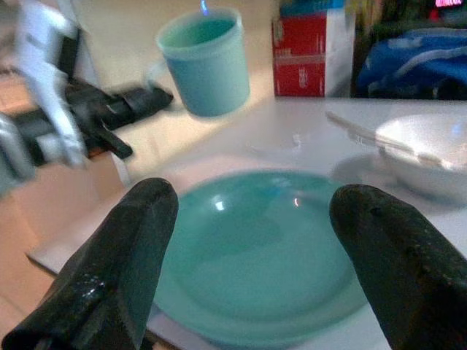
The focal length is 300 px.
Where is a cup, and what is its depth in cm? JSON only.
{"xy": [221, 68], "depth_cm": 26.2}
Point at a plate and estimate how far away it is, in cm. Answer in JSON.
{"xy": [258, 273], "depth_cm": 26.2}
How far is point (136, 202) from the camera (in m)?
0.079
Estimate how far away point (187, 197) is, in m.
0.331
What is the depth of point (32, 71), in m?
0.195
